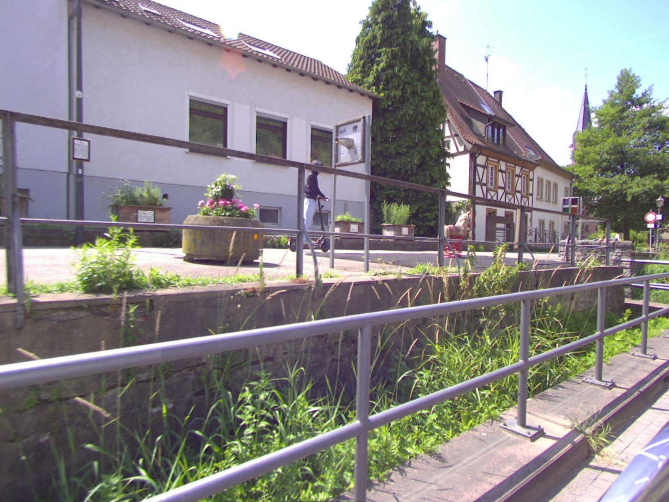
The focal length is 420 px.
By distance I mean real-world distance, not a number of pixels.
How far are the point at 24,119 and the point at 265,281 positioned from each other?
174 centimetres

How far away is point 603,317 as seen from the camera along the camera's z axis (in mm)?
7822

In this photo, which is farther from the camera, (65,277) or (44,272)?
(44,272)

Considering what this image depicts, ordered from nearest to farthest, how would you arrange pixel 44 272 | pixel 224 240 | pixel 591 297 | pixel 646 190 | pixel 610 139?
pixel 44 272 < pixel 224 240 < pixel 591 297 < pixel 646 190 < pixel 610 139

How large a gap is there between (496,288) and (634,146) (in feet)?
133

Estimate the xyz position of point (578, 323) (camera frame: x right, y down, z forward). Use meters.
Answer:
(3.99, 1.13, 6.95)

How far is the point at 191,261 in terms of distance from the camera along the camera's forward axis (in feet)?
15.8

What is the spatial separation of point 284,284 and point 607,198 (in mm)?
44449

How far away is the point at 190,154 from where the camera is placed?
531 inches

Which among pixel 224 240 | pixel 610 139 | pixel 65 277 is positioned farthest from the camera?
pixel 610 139

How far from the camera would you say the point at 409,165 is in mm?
18605

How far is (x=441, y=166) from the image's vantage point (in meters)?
20.9

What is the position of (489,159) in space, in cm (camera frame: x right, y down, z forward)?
(881, -503, 2393)

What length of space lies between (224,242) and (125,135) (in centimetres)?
228

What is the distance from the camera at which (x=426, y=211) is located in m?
19.6

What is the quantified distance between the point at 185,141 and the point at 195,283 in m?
0.97

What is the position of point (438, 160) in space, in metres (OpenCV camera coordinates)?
(5.42, -4.57, 21.86)

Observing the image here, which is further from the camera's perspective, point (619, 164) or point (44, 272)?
point (619, 164)

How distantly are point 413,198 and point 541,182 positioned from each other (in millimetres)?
15479

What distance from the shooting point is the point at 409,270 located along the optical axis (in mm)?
4775

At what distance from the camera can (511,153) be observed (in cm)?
2534

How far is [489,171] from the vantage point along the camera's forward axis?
23.9m

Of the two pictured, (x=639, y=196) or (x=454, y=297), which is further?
(x=639, y=196)
